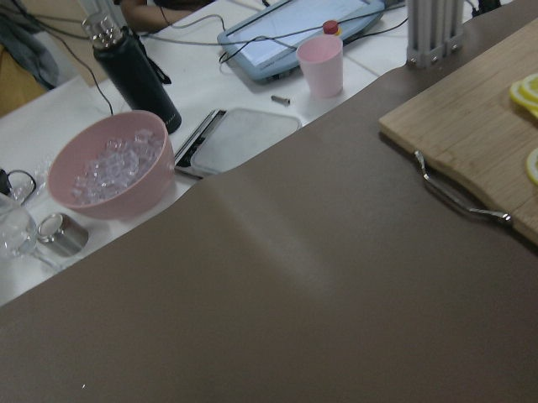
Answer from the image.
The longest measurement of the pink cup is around 10 cm.
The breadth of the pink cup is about 6 cm.
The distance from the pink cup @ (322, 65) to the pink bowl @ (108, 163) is 34 cm.
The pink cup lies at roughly 56 cm from the camera.
